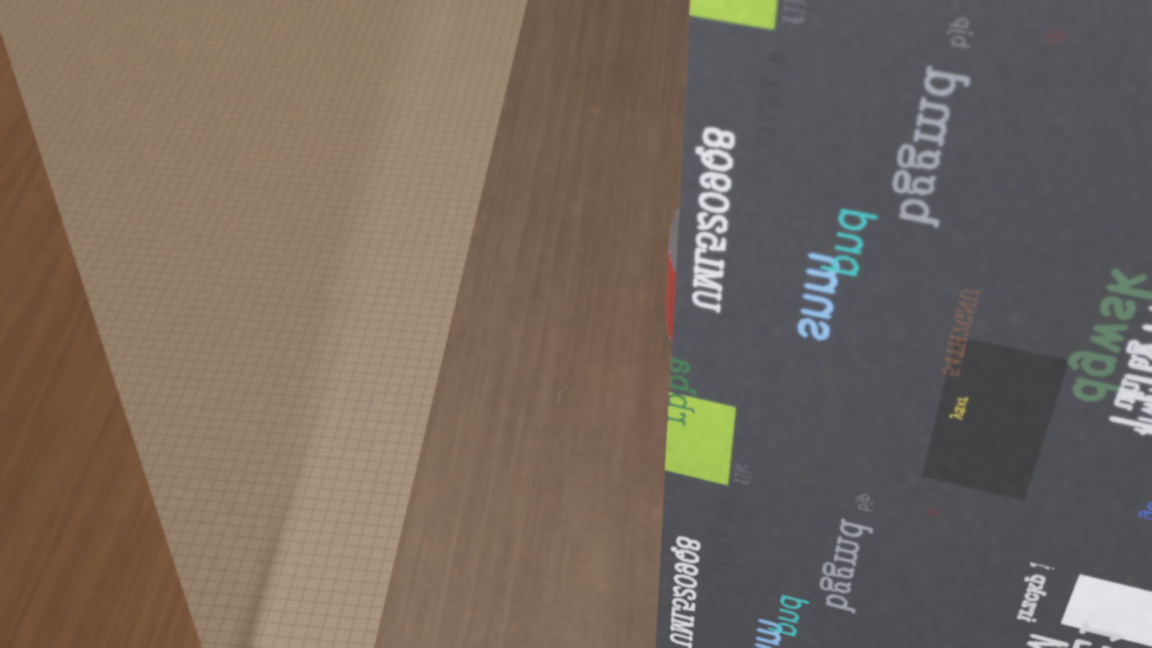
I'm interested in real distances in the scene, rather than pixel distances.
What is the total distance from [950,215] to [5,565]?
0.645 meters

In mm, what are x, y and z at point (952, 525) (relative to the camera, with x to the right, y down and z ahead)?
(56, 30, 220)

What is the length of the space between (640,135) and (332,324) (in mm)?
979

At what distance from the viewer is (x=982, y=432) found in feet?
0.674

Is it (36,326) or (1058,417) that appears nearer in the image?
(1058,417)

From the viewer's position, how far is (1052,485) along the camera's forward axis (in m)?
0.208

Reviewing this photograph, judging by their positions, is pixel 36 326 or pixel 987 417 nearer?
pixel 987 417

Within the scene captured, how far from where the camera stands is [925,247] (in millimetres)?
187

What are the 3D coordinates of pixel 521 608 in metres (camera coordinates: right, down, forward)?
(-0.013, 0.068, 0.355)

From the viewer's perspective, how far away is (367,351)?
1.403m

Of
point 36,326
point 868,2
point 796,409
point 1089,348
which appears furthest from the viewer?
point 36,326

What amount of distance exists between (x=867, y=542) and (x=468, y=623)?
14.7 cm

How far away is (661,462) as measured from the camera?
0.387 metres

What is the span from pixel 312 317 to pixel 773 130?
50.58 inches

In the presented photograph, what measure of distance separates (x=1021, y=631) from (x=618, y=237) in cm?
23.8

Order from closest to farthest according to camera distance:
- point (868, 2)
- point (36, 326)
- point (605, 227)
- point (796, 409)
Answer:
point (868, 2)
point (796, 409)
point (605, 227)
point (36, 326)

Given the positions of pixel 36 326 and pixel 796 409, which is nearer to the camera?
pixel 796 409

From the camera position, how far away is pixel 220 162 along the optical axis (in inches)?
63.32

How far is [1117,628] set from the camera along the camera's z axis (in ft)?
0.736

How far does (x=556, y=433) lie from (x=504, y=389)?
0.022 metres

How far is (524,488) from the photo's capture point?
381 mm

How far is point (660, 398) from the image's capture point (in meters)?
0.403

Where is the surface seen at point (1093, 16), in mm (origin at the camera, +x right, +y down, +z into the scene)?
(55, -33, 159)
